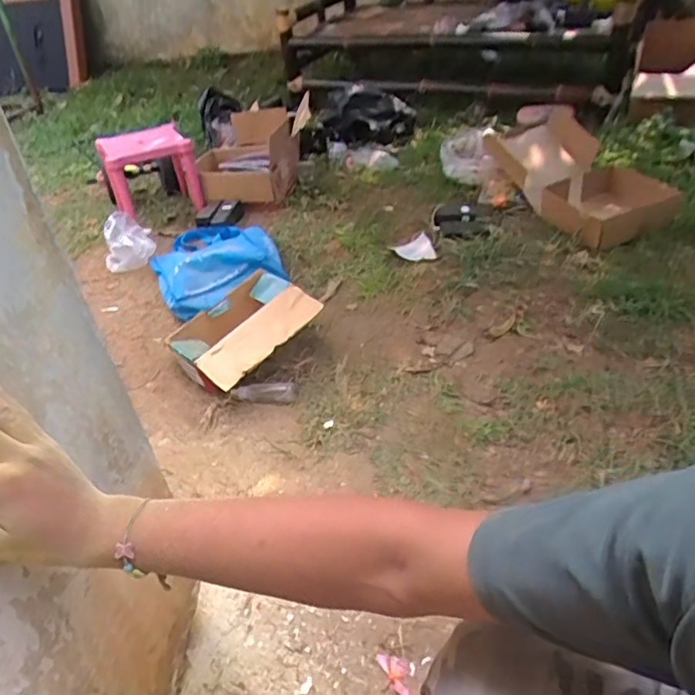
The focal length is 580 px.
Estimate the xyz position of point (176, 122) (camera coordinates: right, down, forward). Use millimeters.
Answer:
(-678, -892, 2313)

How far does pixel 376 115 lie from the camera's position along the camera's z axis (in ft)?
6.748

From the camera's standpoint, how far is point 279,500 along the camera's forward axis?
1.392 feet

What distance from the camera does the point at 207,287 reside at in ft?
4.519

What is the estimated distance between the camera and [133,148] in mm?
1759

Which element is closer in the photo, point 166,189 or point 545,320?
point 545,320

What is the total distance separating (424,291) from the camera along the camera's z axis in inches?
54.87

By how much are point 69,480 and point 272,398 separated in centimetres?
77.0

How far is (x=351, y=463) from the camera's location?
1031mm

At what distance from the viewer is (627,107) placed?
1873 mm

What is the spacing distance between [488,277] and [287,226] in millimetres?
596

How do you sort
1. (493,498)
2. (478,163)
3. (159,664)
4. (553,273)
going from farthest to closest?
(478,163), (553,273), (493,498), (159,664)

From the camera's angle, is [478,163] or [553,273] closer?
[553,273]

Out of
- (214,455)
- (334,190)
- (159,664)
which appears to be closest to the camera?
(159,664)

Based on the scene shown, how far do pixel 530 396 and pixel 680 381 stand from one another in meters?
0.260

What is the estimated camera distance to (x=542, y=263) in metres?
1.378

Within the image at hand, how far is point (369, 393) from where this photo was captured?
117.3 cm

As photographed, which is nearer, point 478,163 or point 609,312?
point 609,312

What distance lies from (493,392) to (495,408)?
0.040m

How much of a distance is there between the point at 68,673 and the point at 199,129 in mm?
2060

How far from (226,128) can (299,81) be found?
624 mm

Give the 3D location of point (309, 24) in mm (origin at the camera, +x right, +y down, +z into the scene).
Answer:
(-160, -1355, 2443)

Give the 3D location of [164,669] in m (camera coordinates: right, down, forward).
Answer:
(-0.222, 0.391, 0.707)
